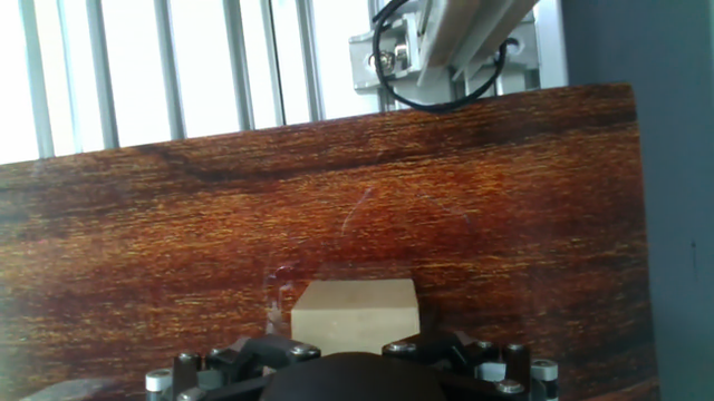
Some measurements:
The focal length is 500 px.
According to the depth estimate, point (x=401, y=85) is 27 cm from the camera.
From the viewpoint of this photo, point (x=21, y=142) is 30 cm away.
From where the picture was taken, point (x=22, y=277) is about 30 cm away.
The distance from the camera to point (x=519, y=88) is 28 cm.
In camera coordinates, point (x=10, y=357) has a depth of 30 cm.
